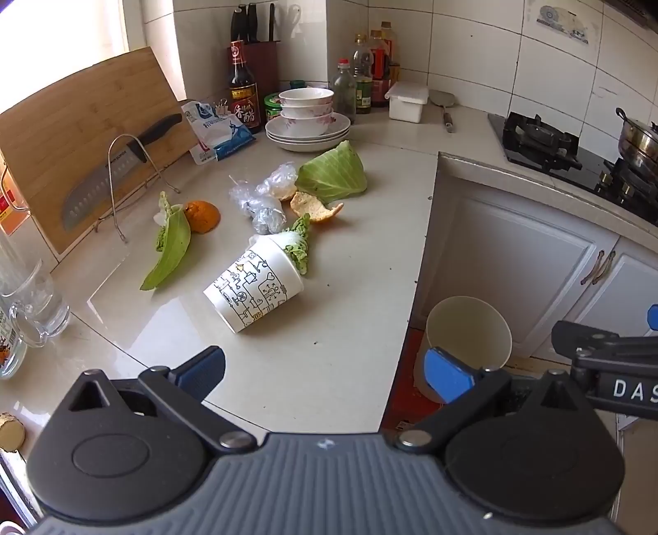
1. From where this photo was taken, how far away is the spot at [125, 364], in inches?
10.8 in
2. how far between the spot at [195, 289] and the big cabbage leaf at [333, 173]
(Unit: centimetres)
25.9 cm
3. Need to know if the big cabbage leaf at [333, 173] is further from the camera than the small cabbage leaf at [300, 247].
yep
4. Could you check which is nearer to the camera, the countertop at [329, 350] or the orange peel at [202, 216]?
the countertop
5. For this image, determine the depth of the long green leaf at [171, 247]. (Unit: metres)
0.346 m
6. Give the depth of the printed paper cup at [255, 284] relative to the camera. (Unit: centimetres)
28.0 cm
